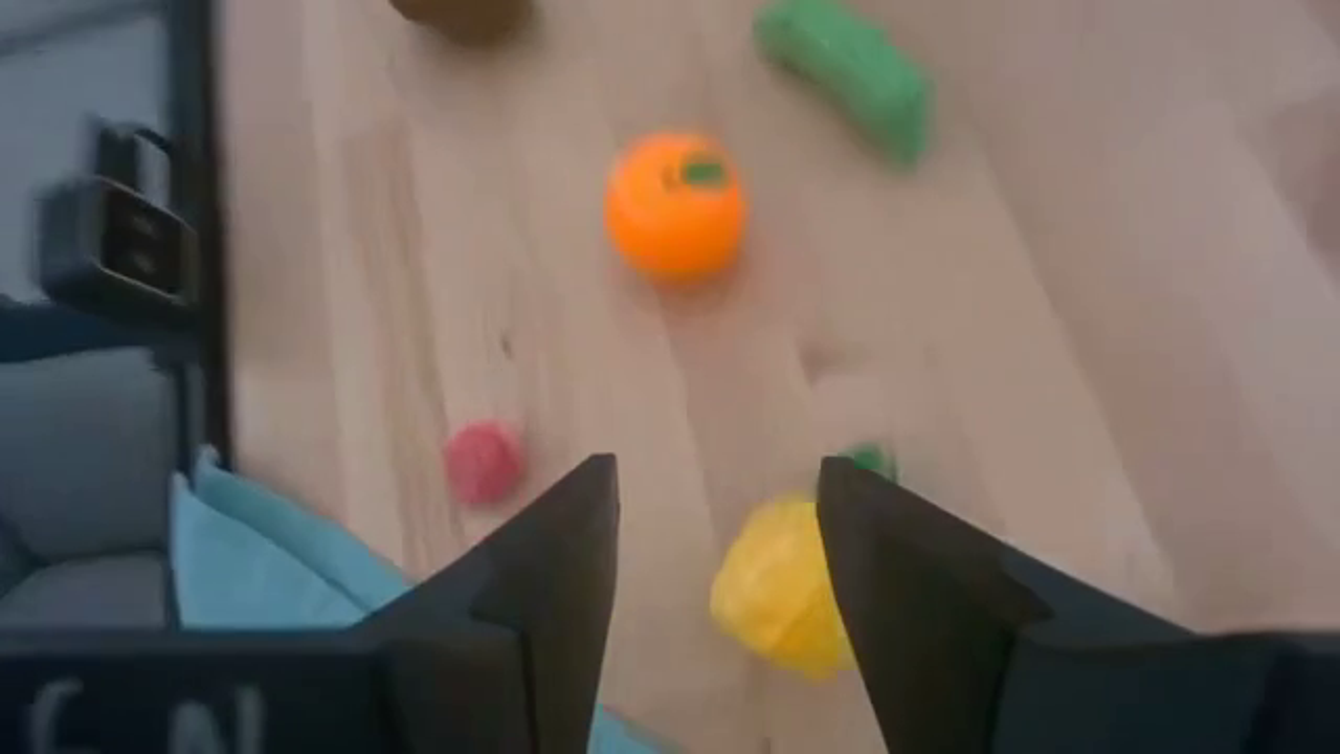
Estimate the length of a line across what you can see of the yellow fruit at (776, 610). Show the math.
Physical span ≈ 4.8 cm
Endpoints: (752, 512), (791, 668)
Span in pixels = √((791 - 752)² + (668 - 512)²) = 161 px
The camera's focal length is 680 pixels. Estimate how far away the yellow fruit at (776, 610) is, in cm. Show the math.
Depth = focal length · physical span / span in pixels = 680 · 4.8 / 161 = 20.3 cm
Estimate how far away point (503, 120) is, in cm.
31.1
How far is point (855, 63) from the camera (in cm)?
26.2
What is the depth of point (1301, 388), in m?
0.229
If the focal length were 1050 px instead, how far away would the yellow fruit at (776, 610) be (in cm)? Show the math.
Depth = focal length · physical span / span in pixels = 1050 · 4.8 / 161 = 31.3 cm
